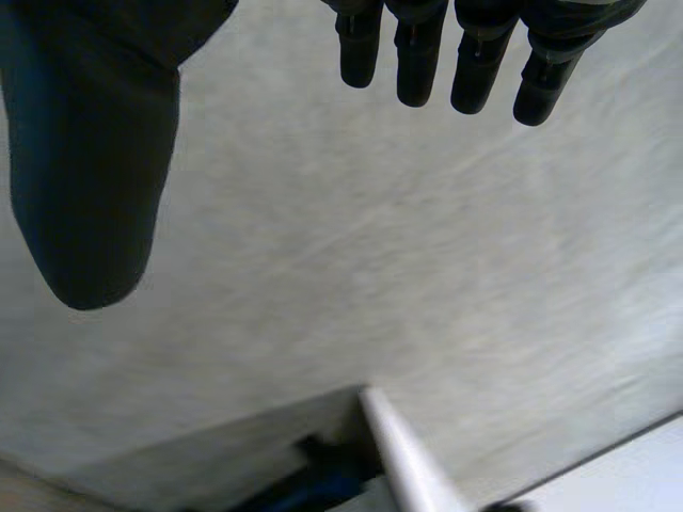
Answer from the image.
Prompt: Estimate depth: the surface at (527, 495). Tell me briefly.
Response: 1650 mm, roughly.

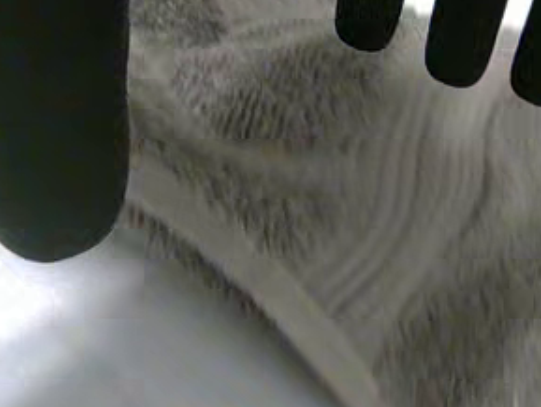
Prompt: Estimate depth: the surface at (208, 340). Tell me briefly.
Response: 174 mm, roughly.

